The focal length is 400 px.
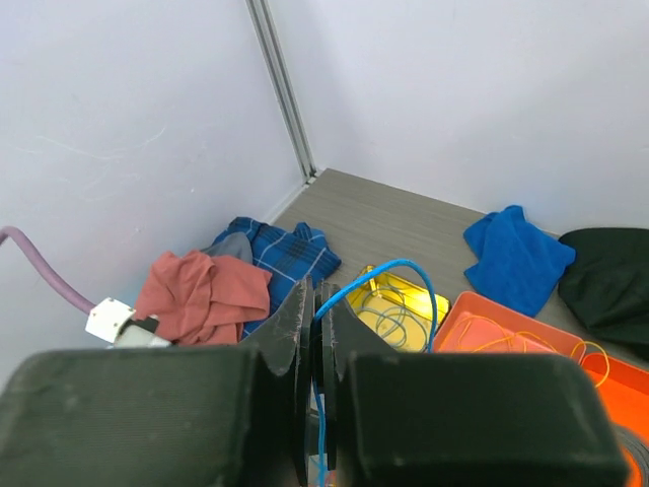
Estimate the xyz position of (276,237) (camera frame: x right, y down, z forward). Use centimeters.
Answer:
(-10.3, -1.1, 82.6)

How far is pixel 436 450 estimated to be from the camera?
1.15 inches

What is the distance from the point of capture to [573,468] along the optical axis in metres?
0.028

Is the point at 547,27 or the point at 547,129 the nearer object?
the point at 547,27

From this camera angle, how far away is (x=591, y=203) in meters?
0.651

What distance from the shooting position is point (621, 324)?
0.552 m

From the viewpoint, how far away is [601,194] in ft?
2.070

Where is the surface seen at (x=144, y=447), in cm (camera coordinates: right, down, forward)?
(-1.4, 1.5, 2.9)

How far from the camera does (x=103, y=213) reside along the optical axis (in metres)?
0.681

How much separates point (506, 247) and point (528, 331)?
5.85 inches

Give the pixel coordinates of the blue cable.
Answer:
(401, 262)

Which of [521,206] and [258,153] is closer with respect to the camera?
[521,206]

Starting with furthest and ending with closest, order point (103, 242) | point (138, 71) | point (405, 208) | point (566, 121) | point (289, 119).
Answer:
point (289, 119) > point (405, 208) > point (103, 242) > point (138, 71) > point (566, 121)

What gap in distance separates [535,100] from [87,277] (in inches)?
31.28

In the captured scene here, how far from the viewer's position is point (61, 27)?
21.54 inches

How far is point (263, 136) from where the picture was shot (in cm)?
90.5

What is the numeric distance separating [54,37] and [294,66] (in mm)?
442

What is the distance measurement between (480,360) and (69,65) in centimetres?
71.2
